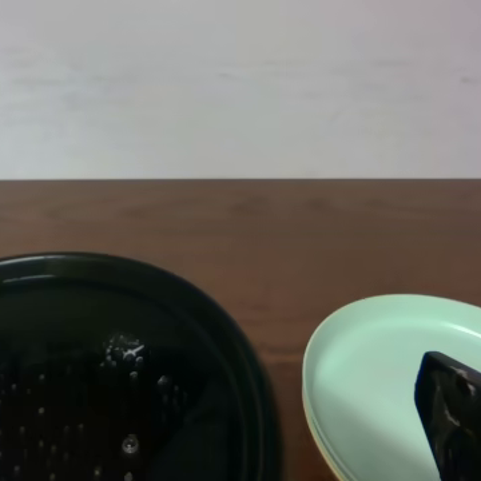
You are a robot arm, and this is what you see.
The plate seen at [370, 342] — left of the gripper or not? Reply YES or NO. NO
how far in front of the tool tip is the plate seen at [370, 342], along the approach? The plate seen at [370, 342]: 184 millimetres.
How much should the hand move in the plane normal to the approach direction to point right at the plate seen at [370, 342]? You'd move 130 millimetres right and 128 millimetres down.
